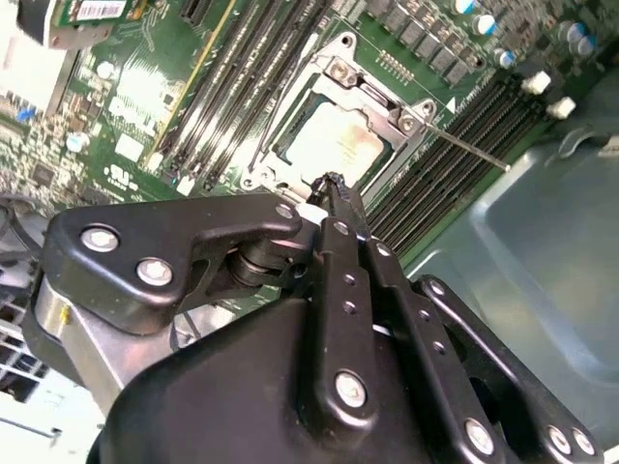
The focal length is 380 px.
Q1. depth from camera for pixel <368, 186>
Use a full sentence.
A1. The photo places pixel <368, 186> at a depth of 8.9 inches.

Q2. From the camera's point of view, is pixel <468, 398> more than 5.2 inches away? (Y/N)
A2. N

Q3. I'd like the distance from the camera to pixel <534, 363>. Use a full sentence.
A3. The depth at pixel <534, 363> is 6.0 inches.

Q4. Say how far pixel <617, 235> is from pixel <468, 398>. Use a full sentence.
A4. In the real scene, pixel <617, 235> and pixel <468, 398> are separated by 5.0 inches, point to point.

